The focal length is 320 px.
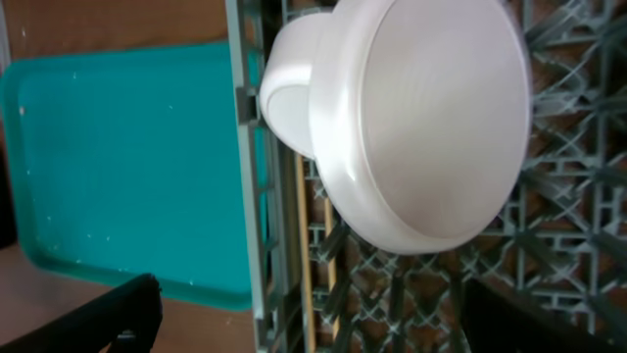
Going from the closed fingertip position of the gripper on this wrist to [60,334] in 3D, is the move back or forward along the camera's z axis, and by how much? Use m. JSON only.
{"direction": "back", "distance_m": 0.035}

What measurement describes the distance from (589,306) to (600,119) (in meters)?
0.154

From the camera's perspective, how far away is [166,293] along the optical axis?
0.408m

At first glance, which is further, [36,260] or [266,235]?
[36,260]

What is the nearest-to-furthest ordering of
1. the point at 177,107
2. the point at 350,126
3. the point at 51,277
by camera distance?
the point at 350,126, the point at 177,107, the point at 51,277

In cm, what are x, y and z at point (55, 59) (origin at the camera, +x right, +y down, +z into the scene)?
(-33.7, -15.2, 41.5)

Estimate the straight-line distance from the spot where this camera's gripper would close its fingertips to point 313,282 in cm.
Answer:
26.0

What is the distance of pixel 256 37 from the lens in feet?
0.863

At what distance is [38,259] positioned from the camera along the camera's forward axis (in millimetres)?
479

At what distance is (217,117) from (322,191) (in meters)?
0.151

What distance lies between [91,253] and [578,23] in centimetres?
60.9

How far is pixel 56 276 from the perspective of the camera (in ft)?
1.613

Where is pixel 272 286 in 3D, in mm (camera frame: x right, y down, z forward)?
(-33, 98, 279)

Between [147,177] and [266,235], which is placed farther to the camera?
[147,177]

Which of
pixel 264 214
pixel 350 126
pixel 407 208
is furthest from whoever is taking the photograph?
pixel 264 214

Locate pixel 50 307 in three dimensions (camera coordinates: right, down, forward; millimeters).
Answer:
(-418, 212, 505)

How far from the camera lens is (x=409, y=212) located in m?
0.175

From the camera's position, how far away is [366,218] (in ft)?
0.564

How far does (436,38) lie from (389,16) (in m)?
0.035

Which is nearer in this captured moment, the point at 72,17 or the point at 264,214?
the point at 264,214

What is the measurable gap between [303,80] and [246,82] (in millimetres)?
65

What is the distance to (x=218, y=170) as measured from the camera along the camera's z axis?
372 millimetres

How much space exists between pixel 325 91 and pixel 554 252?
0.831 feet

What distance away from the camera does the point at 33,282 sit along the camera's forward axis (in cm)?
51.0

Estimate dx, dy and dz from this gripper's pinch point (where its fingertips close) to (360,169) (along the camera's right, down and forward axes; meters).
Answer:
(0.025, -0.038, 0.063)

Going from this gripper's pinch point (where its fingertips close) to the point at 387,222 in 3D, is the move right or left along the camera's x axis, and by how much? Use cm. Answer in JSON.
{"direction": "right", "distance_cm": 4.2}

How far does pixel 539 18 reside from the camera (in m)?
0.254
